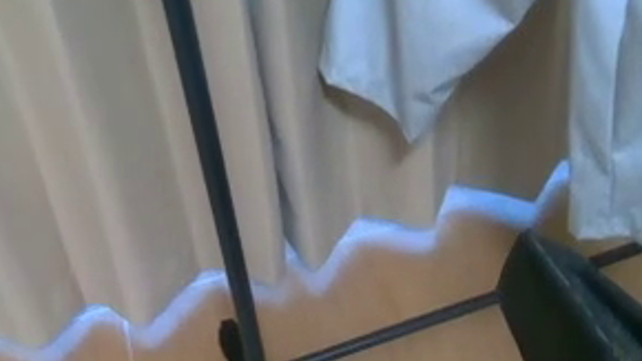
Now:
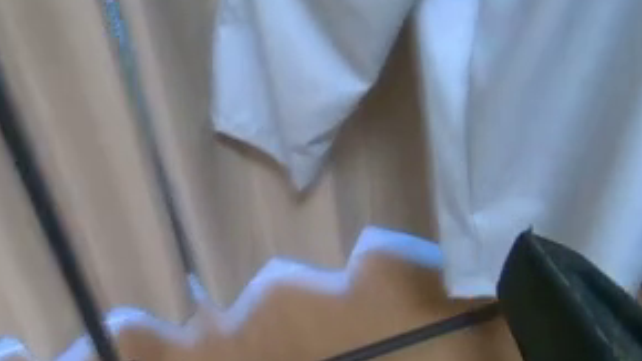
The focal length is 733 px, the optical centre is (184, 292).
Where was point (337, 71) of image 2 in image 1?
[479, 12]
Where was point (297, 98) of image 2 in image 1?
[432, 41]
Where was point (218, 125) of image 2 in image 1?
[329, 78]
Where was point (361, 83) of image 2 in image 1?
[506, 22]
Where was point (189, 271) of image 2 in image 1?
[286, 230]
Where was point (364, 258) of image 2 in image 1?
[449, 216]
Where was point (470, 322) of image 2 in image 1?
hidden
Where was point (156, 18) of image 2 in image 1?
out of view
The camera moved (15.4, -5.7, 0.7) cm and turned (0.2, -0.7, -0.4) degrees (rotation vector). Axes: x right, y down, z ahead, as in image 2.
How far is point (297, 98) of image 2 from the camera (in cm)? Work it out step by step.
In image 1: (432, 41)
Lens distortion: small
With the camera's turn undone = (432, 41) rotated by (-0.2, 0.7, 0.4) degrees = (443, 45)
Shift in x = 443 - 297 = 146 px
Pixels from centre = 443 - 184 = 259 px
Depth = (focal length * move right - pixels from centre * move ahead) / shift = (733 * 15.4 - 259 * 0.7) / 146 = (11288.2 - 181.3) / 146 = 11106.9 / 146 = 76.1 cm
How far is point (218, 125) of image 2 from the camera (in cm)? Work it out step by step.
In image 1: (329, 78)
Lens distortion: small
With the camera's turn undone = (329, 78) rotated by (-0.2, 0.7, 0.4) degrees = (340, 81)
Shift in x = 340 - 218 = 122 px
Pixels from centre = 340 - 184 = 156 px
Depth = (focal length * move right - pixels from centre * move ahead) / shift = (733 * 15.4 - 156 * 0.7) / 122 = (11288.2 - 109.2) / 122 = 11179 / 122 = 91.6 cm
